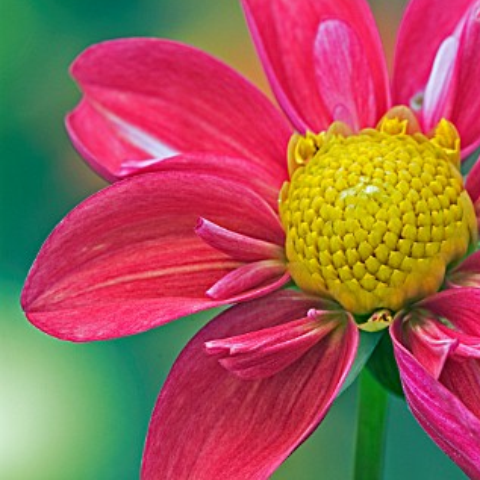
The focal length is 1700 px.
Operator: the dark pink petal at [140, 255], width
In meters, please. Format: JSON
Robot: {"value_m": 0.014}
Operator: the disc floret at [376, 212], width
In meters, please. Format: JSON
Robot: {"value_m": 0.020}
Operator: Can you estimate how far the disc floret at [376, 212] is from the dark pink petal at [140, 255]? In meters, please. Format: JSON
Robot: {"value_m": 0.024}
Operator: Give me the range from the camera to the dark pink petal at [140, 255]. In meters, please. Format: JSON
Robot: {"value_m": 0.170}
